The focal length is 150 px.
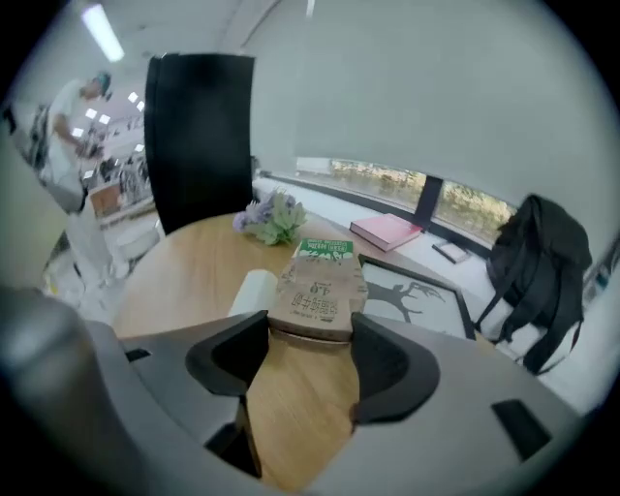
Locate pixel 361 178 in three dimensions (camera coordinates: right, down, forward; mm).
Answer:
(303, -394, 811)

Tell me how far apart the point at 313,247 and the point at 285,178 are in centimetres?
140.2

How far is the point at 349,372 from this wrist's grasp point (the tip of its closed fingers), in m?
0.097

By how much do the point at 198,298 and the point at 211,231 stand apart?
9.31 inches

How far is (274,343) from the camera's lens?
0.150 meters

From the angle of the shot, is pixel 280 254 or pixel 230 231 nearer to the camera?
pixel 280 254

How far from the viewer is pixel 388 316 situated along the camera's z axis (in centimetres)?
16.2

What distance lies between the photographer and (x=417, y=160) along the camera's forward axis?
43.9 cm

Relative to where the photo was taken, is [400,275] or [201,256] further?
[201,256]

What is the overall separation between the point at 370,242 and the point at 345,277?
0.393 meters

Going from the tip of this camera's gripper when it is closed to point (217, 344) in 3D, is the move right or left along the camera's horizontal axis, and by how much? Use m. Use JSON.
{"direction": "left", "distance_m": 0.030}

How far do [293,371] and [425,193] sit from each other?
68.6 cm

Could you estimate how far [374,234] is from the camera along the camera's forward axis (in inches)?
17.64

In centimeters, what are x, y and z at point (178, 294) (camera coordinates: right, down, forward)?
(-21.0, 7.9, 17.9)

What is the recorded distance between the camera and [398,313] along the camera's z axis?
166 mm

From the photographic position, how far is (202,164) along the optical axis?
41.8cm

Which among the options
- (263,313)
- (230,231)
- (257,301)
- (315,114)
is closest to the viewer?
(263,313)

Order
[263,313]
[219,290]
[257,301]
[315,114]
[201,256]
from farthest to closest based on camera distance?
[315,114] → [201,256] → [219,290] → [257,301] → [263,313]

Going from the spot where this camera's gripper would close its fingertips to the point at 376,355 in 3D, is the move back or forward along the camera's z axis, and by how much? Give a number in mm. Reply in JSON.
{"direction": "back", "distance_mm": 47}

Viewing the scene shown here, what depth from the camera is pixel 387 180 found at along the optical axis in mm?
685

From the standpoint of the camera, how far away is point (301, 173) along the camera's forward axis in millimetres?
1115

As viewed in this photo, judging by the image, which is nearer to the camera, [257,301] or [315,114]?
[257,301]

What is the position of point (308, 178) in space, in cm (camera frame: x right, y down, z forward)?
(-2.3, -54.5, 115.4)

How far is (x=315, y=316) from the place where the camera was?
0.294 ft

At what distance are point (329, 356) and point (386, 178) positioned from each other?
32.08 inches

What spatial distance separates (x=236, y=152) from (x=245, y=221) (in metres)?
0.366

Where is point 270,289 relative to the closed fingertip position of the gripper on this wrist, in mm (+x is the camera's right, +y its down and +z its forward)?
(-45, 5, 75)
